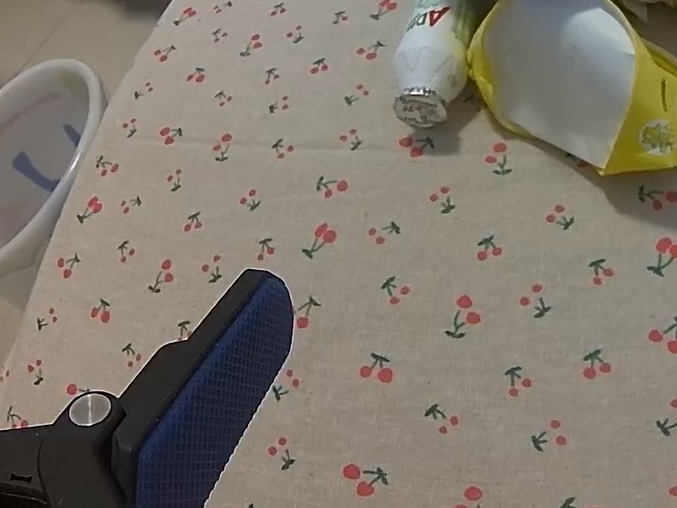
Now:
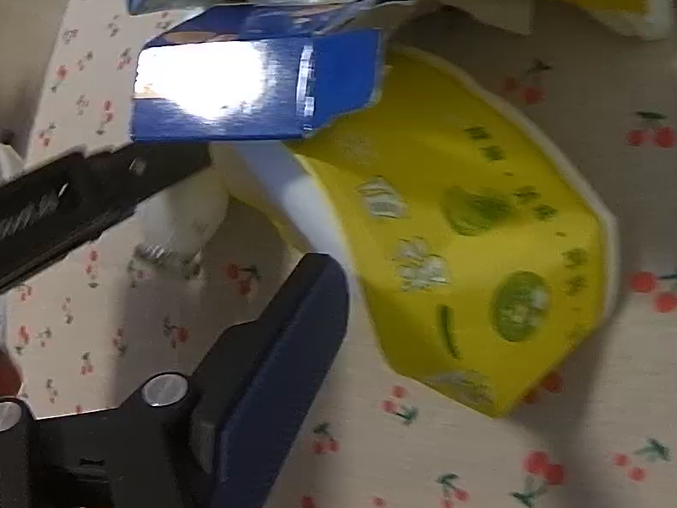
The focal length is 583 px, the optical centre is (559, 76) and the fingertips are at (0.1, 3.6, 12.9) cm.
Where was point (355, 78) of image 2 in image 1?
out of view
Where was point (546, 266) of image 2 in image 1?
out of view
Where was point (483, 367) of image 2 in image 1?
[674, 127]
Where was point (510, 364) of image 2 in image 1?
out of view
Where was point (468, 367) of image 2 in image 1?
[669, 120]
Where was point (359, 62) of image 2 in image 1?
out of view
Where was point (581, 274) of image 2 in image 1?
out of view
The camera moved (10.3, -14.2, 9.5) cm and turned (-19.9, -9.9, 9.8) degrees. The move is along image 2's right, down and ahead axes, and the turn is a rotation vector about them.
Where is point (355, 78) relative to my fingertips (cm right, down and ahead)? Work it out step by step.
Match in image 1: out of view, so can't triangulate
Estimated depth ≈ 12.2 cm
Right of the camera = (x - centre x) · depth / focal length = (355 - 559) · 12.2 / 583 = -4.3 cm
Down from the camera = (y - centre y) · depth / focal length = (78 - 76) · 12.2 / 583 = 0.0 cm
Offset = (right, down, depth) - fingertips = (-4.3, 0.0, 12.2) - (0.1, 3.6, 12.9) = (-4.4, -3.6, -0.7) cm
Is that point where the fingertips would close? no
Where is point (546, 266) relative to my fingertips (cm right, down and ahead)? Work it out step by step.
Match in image 1: out of view, so can't triangulate
Estimated depth ≈ 14.0 cm
Right of the camera = (x - centre x) · depth / focal length = (546 - 559) · 14.0 / 583 = -0.3 cm
Down from the camera = (y - centre y) · depth / focal length = (266 - 76) · 14.0 / 583 = 4.6 cm
Offset = (right, down, depth) - fingertips = (-0.3, 4.6, 14.0) - (0.1, 3.6, 12.9) = (-0.4, 1.0, 1.1) cm
Is that point where the fingertips would close? maybe
